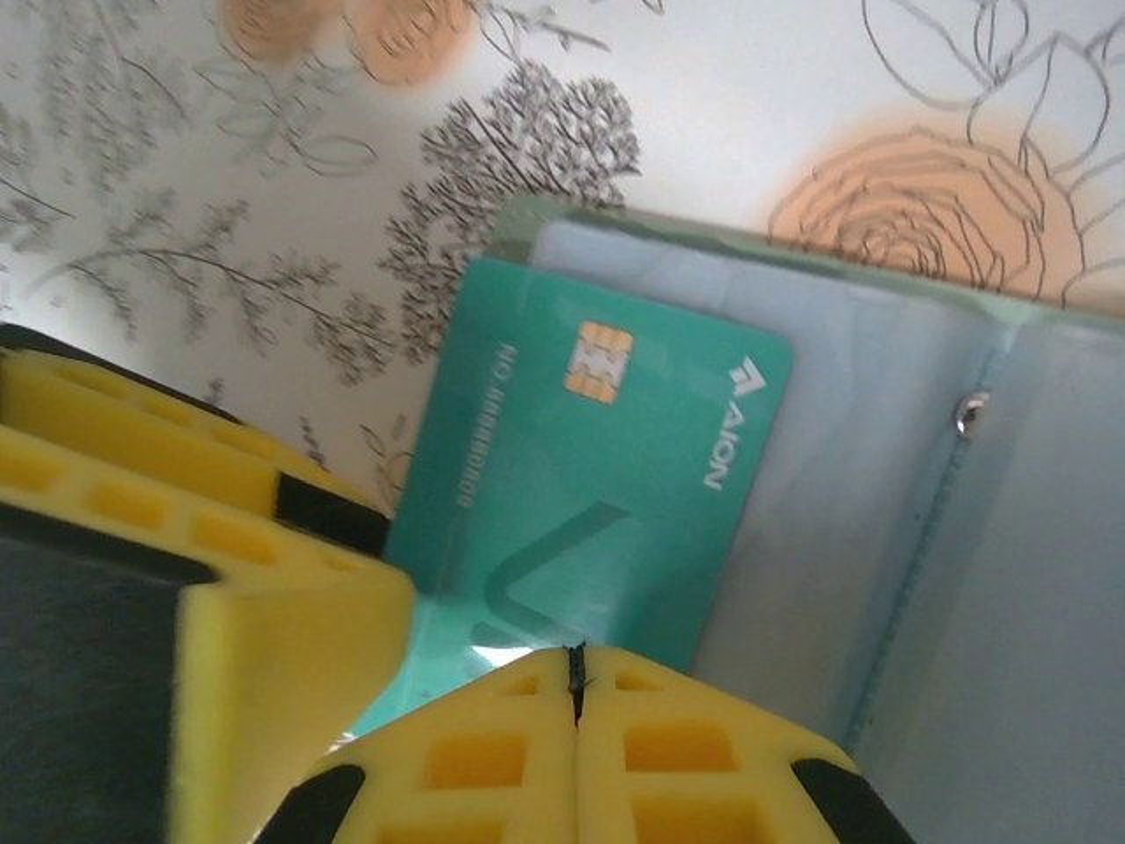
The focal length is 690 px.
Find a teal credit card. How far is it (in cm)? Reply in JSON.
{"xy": [591, 440], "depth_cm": 10.3}
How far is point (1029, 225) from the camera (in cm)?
9.0
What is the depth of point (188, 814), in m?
0.068
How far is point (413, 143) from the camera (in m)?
0.134
